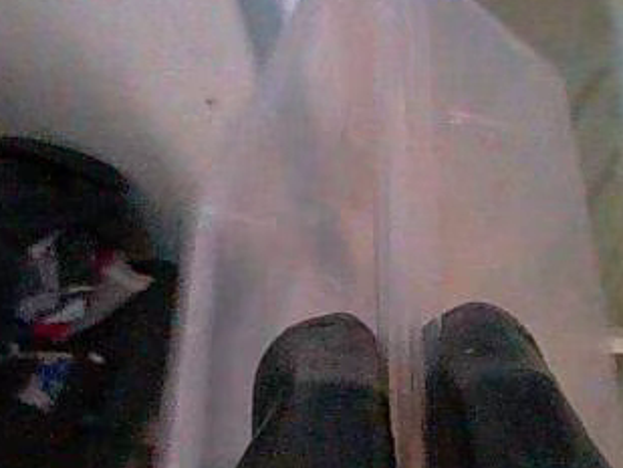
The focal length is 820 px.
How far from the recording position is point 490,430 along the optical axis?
6.9 cm

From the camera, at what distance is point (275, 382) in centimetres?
8.0

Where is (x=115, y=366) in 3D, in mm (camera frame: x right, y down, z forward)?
(-197, 133, 822)

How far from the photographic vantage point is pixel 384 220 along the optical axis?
104 millimetres

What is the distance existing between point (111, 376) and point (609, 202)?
1.682 ft

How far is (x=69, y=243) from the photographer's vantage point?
0.90 m

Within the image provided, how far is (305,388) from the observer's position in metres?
0.07

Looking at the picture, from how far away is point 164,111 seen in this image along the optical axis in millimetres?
900

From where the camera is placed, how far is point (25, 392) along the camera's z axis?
74.1 cm

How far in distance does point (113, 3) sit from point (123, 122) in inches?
5.41

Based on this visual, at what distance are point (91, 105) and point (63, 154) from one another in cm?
7.3

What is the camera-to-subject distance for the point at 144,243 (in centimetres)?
101.5

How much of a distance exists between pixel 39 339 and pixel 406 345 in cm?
80.1

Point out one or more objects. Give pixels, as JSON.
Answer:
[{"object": "clear plastic fridge bin", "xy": [382, 132]}]

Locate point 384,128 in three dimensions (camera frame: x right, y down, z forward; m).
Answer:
(0.010, -0.014, 0.110)
